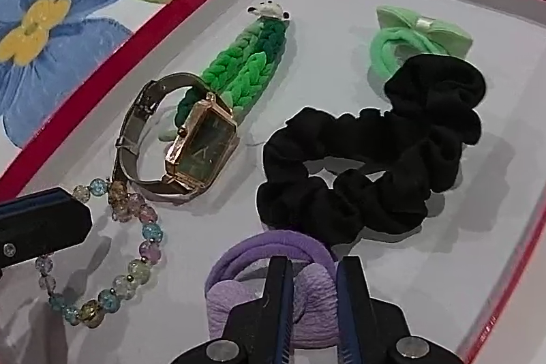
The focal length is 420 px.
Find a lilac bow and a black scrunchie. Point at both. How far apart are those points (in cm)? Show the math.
Lilac bow: at (315, 284), depth ~ 12.2 cm
Black scrunchie: at (418, 140), depth ~ 13.2 cm
Gap in the image plane ~ 5.5 cm
Depth gap = 13.2 - 12.2 = 1.0 cm
Total distance = sqrt(gap in the image plane**2 + depth gap**2) = sqrt(5.5**2 + 1.0**2) = 5.6 cm
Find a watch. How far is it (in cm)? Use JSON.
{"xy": [205, 143], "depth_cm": 16.9}
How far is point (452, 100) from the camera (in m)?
0.12
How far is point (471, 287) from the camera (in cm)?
12.3
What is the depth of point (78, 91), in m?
0.20
